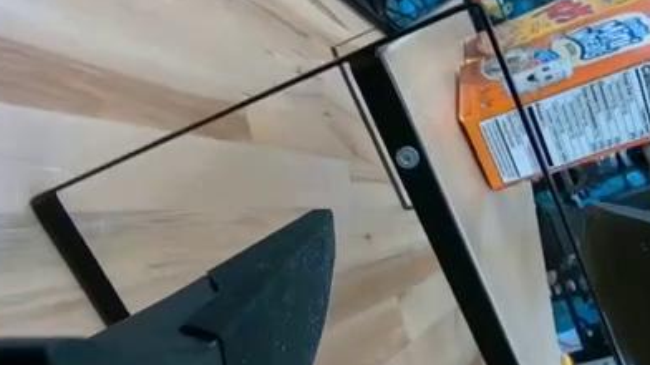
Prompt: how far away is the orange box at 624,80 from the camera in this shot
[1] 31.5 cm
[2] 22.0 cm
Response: [2] 22.0 cm

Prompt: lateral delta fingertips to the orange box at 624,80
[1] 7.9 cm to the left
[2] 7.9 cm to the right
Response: [2] 7.9 cm to the right

